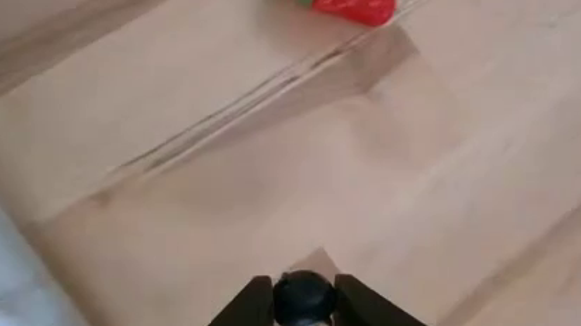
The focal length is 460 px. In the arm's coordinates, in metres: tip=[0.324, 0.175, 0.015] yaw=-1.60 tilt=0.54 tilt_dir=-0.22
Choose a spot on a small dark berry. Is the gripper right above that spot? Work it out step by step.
Small dark berry: at (301, 301)
Where the gripper would land: (309, 294)
Offset right in the image ≈ -0.003 m
Offset up in the image ≈ -0.001 m
Image right, in the arm's axes = (cos(yaw), sin(yaw)) = (cos(-1.60), sin(-1.60)) = (-0.029, -1.000)
Image up, in the arm's axes = (-sin(yaw), cos(yaw)) = (1.000, -0.029)
Move = offset right × image right + offset up × image up = -0.003 × (-0.029, -1.000) + (-0.001) × (1.000, -0.029) = (-0.001, 0.003) m
Goal = tip + move = (0.324, 0.175) + (-0.001, 0.003) = (0.323, 0.178) m
Length of the move = √((-0.001)² + 0.003²) = 0.003 m
Lined up (within 0.02 m)? 0.003 < 0.02, so yes
